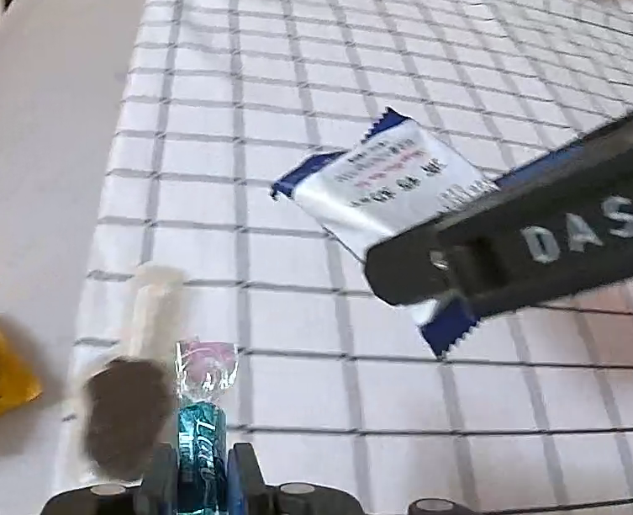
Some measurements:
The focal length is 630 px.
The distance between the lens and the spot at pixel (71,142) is 0.35m.
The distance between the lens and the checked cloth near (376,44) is 0.51m.
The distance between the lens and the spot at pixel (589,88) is 0.56m.
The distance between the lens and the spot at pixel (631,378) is 0.31m.
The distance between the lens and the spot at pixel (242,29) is 0.49m.
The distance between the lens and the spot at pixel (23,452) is 0.22m.
